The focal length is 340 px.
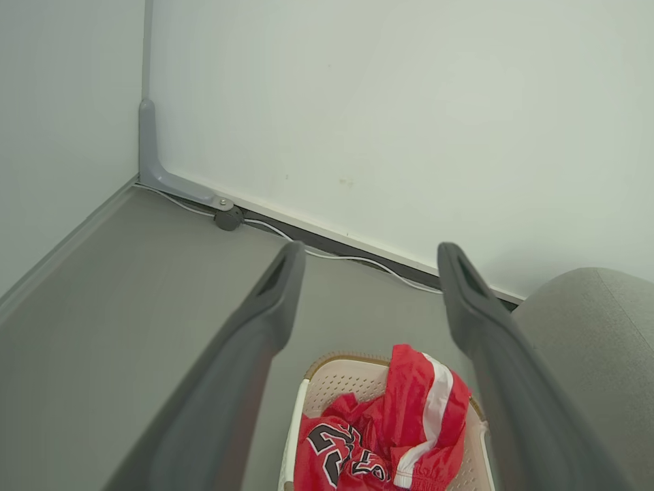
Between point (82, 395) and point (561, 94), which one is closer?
point (82, 395)

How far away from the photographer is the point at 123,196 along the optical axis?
688 millimetres

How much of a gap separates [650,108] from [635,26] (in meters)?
0.15

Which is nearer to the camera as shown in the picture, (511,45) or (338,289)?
(511,45)

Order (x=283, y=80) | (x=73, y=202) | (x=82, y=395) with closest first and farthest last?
(x=82, y=395) → (x=73, y=202) → (x=283, y=80)

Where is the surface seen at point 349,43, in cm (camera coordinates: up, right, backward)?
(32.1, 3.6, -51.5)

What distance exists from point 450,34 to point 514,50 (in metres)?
0.11

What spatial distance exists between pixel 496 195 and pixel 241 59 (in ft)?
1.78

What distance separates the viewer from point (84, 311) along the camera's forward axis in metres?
0.52

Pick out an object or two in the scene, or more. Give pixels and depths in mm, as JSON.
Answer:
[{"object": "clothing", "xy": [413, 417], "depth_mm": 456}, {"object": "seat", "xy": [639, 368], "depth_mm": 417}, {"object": "basket", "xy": [331, 382], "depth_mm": 481}]

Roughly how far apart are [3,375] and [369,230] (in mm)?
621

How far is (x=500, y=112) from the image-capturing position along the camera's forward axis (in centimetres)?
55.0

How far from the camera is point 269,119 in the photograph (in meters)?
0.61

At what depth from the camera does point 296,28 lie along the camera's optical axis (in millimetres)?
513

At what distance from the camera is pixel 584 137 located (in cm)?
55.5

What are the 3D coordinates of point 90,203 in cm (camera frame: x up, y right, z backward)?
(6.6, -37.0, -54.7)

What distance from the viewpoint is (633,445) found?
0.38 m

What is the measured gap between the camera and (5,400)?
1.344 ft
